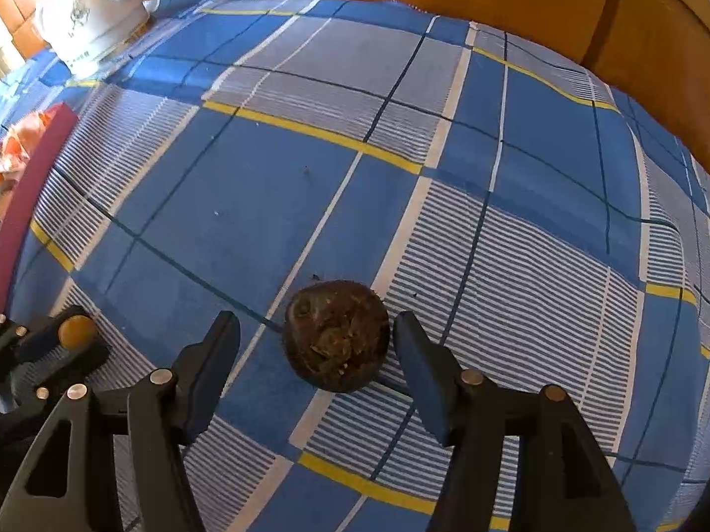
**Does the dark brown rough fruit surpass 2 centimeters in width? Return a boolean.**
true

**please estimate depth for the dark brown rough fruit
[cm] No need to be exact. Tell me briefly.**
Approximately 11 centimeters.

